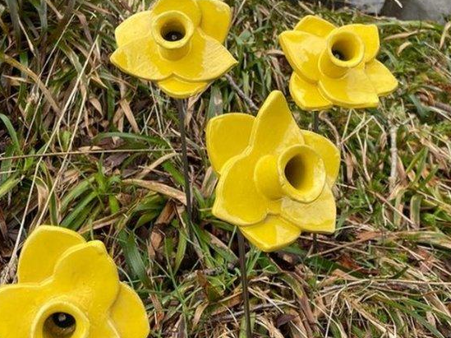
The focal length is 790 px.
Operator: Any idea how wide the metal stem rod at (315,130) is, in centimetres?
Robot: 0.5 centimetres
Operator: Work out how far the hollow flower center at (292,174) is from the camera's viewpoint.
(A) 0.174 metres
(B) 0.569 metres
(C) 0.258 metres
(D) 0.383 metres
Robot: (B)
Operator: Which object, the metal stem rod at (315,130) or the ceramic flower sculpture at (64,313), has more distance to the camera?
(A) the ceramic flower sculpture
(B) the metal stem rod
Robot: (B)
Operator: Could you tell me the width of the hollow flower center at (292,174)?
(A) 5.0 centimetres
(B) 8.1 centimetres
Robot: (A)
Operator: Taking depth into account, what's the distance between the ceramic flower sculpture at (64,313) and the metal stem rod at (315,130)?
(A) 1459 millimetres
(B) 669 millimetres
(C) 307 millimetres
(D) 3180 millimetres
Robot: (C)
